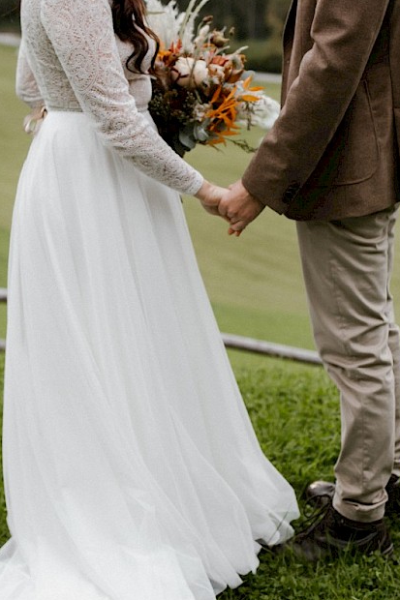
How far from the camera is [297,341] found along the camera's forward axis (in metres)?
14.3

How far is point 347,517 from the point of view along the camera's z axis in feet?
10.7

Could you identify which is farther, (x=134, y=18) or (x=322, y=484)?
(x=322, y=484)

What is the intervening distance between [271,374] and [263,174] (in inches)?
97.7

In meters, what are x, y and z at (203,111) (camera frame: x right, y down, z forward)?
(0.01, -0.58, 3.11)

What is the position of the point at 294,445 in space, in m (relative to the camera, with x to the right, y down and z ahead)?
(0.38, 0.58, 4.13)

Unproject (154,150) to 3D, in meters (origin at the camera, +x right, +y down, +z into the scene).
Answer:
(-0.13, -0.43, 2.91)

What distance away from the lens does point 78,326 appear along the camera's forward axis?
3024 millimetres

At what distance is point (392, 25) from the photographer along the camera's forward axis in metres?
2.86

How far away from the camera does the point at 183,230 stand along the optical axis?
128 inches

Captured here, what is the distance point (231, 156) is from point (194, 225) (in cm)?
988

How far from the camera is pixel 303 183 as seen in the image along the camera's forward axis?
9.84ft

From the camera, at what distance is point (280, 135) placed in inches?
115

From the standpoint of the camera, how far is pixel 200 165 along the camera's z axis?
1254 inches

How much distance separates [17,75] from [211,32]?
0.70 m

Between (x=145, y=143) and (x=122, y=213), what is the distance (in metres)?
0.26

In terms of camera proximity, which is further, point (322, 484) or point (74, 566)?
point (322, 484)

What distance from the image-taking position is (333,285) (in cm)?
312

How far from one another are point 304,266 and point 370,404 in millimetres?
481

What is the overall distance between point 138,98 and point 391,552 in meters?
1.64
